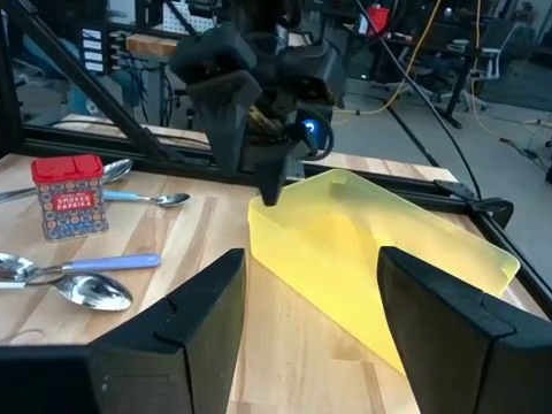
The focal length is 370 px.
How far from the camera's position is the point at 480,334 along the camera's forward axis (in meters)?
0.060

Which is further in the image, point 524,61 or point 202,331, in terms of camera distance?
point 524,61

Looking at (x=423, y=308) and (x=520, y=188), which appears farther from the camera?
(x=520, y=188)

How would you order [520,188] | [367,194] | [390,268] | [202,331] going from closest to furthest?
[202,331], [390,268], [367,194], [520,188]

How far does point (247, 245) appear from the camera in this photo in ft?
1.505

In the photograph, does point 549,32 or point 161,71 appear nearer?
point 161,71

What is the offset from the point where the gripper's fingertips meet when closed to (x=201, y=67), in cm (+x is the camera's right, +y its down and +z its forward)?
(-7.0, -12.6, 18.2)

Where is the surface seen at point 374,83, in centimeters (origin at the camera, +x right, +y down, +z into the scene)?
(127.1, -159.6, 480.2)

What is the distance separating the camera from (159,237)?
447 millimetres

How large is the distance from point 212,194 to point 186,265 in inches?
6.17

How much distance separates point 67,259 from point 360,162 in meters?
0.530

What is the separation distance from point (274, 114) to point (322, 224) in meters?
0.210

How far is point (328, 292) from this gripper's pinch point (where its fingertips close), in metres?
0.266

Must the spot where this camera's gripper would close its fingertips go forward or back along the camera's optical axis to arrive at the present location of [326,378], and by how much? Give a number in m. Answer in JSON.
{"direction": "forward", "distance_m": 0.210}

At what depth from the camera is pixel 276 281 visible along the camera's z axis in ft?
1.358

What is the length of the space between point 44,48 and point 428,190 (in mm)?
606

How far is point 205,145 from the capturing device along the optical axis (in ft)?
2.225

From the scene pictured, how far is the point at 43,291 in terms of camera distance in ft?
1.161

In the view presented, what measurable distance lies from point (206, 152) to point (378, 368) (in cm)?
42.6

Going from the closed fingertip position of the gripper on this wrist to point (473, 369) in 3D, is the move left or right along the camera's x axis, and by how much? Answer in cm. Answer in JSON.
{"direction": "right", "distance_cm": 2.0}

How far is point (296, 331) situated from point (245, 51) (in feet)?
0.824

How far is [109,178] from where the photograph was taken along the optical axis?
0.529m

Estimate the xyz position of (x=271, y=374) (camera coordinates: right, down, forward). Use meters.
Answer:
(-0.003, 0.140, 0.315)

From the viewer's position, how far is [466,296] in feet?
0.240

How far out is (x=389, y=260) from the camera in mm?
97

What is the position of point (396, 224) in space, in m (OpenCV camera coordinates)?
(0.158, 0.023, 0.491)

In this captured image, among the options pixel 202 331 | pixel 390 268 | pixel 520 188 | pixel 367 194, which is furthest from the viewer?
pixel 520 188
